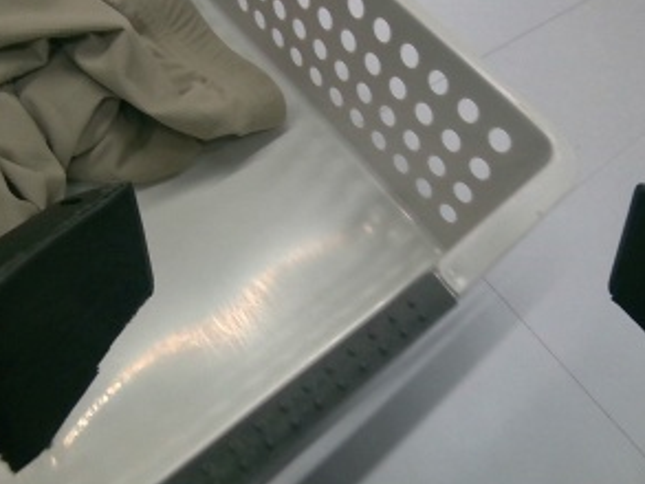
Depth reading at the surface at (25, 58) in m? Tell me briefly.
Answer: Somewhere near 0.179 meters.
Of the surface at (71, 170) and the surface at (588, 207), which sits deeper in the scene? Tell me briefly.
Answer: The more distant is the surface at (588, 207).
the depth at the holed wall located at (408, 89) in m? Tell me briefly.
Answer: It's about 0.179 meters away.
Range to the cloth located at (45, 80) in m? Tell me briefly.
Answer: Its depth is about 0.184 meters.
How much distance separates the camera from the surface at (518, 328) in m? Tell me briefly.
Answer: The camera is 0.202 meters from the surface at (518, 328).
Can you measure the surface at (71, 170) to the surface at (414, 100) in m? Tell me briefly.
Answer: My estimate is 0.142 meters.
farther from camera: the surface at (414, 100) or the surface at (500, 291)? Tell me briefly.
Answer: Farther: the surface at (500, 291)
